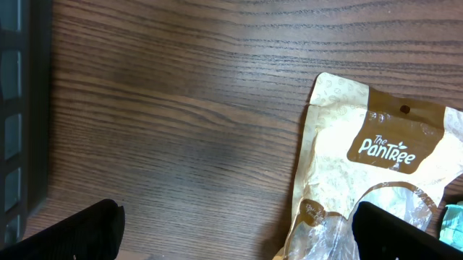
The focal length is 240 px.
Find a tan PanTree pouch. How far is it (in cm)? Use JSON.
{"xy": [381, 150], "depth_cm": 19.4}
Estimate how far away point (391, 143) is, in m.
0.192
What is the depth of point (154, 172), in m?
0.206
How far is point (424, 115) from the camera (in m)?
0.194
